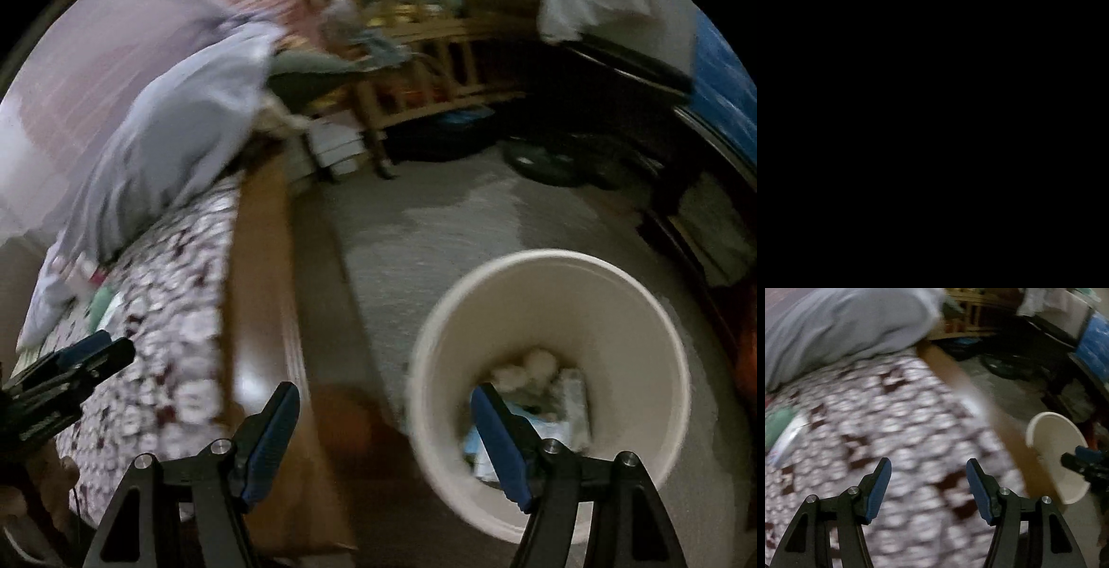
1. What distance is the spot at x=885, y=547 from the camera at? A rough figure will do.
Around 12 centimetres.
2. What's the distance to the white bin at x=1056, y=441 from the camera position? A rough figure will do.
40 centimetres from the camera.
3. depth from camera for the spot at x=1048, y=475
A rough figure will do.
Its depth is about 18 centimetres.
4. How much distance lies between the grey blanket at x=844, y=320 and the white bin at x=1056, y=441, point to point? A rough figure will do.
I'd say 67 centimetres.
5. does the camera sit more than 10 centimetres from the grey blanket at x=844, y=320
Yes.
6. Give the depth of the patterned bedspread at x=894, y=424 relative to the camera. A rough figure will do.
Close to 21 centimetres.
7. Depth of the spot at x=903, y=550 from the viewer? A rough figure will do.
12 centimetres, roughly.
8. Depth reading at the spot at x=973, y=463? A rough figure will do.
Depth: 11 centimetres.
